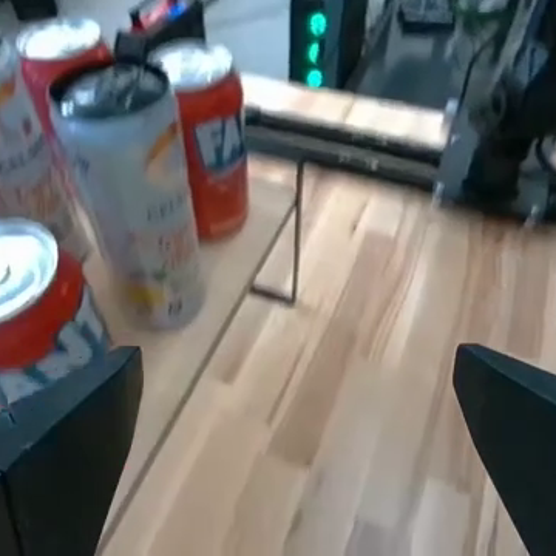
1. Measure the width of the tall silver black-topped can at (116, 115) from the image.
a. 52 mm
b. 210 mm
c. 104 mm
a. 52 mm
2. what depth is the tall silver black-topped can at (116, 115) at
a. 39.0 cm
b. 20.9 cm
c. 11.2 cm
b. 20.9 cm
